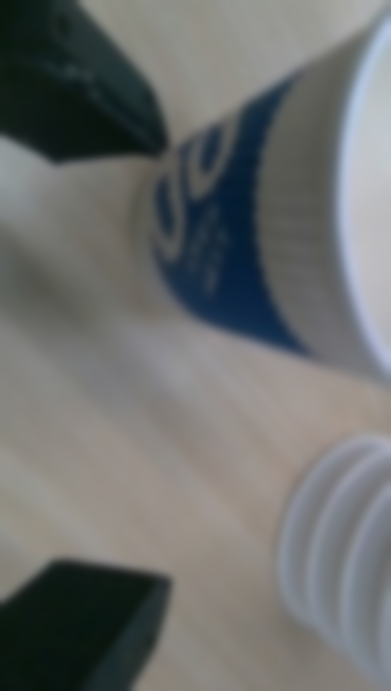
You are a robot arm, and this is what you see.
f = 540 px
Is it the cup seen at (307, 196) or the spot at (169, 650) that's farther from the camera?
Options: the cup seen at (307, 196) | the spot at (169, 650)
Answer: the spot at (169, 650)
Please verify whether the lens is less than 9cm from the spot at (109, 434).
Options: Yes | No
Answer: No
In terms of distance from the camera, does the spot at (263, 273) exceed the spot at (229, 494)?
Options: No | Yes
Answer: No
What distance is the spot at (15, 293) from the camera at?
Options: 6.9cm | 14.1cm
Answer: 14.1cm
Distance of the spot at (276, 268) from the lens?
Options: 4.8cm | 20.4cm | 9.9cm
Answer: 9.9cm
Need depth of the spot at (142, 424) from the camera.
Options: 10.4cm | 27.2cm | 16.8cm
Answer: 16.8cm
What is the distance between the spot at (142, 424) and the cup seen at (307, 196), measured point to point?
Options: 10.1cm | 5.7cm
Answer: 10.1cm
